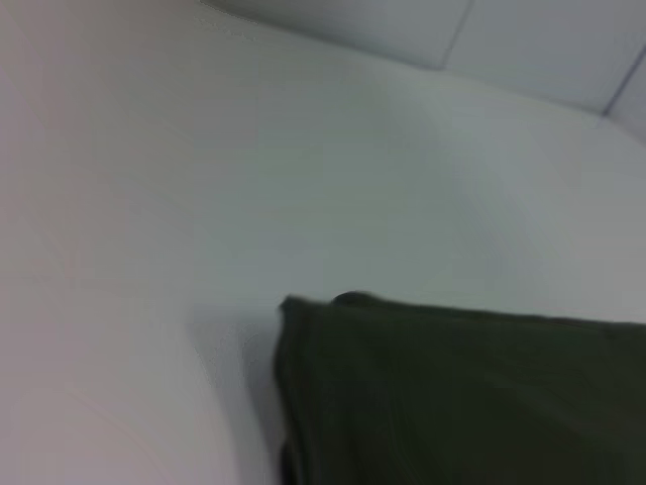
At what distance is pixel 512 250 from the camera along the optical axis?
0.486m

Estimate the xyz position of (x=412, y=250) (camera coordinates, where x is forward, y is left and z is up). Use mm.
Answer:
(432, -68, -3)

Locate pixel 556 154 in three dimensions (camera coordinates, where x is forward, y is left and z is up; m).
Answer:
(0.728, -0.282, 0.107)

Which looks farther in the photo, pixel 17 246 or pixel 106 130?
pixel 106 130

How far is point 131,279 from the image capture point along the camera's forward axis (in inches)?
12.36

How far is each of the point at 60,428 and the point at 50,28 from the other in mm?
393

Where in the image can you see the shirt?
(454,394)

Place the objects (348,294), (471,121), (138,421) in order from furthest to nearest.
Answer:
(471,121) > (348,294) > (138,421)

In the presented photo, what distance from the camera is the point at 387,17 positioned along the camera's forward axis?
806mm

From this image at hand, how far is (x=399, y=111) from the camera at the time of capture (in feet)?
2.147

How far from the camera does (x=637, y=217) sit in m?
0.643

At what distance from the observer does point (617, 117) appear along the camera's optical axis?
3.223 feet

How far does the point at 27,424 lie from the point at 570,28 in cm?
90.0

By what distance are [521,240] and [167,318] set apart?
1.036 feet

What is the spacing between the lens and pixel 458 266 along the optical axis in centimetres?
43.7

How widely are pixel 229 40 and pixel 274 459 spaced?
19.76 inches

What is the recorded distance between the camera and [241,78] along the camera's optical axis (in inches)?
22.70

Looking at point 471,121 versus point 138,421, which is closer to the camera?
point 138,421
